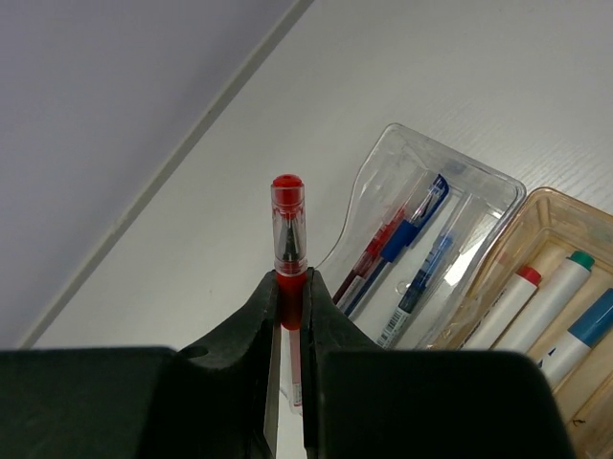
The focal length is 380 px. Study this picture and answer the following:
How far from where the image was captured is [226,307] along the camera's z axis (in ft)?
1.120

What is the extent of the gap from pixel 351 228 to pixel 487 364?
25.1 centimetres

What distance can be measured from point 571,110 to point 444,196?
0.088 meters

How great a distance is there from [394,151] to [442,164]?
0.130 ft

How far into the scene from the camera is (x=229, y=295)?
34.3 cm

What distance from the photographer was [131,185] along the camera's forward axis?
44.0cm

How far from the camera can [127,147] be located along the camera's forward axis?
40.2cm

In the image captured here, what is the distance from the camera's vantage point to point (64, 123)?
352mm

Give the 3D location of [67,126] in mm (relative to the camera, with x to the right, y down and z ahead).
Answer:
(-228, -100, 355)

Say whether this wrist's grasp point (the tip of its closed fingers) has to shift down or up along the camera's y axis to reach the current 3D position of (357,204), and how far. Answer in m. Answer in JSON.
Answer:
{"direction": "up", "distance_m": 0.040}

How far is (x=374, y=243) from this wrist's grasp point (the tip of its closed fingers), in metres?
0.125

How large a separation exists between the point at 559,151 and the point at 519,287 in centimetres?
8.6

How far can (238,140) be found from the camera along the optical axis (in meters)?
0.379

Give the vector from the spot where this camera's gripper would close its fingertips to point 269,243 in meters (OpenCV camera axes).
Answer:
(-0.028, -0.010, 0.180)

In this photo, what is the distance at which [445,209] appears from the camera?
0.242 m

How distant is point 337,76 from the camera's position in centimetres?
32.6

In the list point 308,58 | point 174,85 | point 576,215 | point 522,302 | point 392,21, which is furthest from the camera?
point 174,85

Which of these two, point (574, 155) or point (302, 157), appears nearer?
point (574, 155)

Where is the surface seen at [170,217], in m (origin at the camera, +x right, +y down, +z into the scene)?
(-0.150, -0.016, 0.413)

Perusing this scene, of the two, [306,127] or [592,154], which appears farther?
[306,127]

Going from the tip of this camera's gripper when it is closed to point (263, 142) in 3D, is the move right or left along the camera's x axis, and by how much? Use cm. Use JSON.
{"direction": "left", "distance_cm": 3.7}

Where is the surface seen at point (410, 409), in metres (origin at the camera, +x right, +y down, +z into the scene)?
(0.008, 0.015, 0.031)

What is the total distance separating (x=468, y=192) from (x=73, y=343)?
48.7 cm

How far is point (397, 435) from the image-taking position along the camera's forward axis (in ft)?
0.097

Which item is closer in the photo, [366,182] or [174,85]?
[366,182]

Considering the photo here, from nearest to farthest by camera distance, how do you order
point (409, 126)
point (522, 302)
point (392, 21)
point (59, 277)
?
point (522, 302) < point (409, 126) < point (392, 21) < point (59, 277)

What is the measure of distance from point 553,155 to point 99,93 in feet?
1.215
